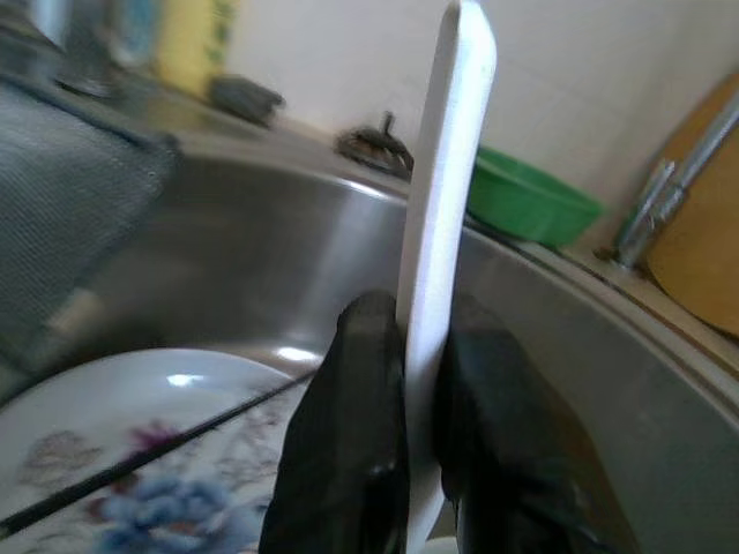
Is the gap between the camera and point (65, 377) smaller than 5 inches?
Nope.
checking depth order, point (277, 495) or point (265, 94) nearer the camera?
point (277, 495)
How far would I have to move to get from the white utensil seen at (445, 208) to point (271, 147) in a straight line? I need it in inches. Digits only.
11.8
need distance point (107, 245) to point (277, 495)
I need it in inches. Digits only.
8.6
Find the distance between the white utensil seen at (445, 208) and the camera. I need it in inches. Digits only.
2.8
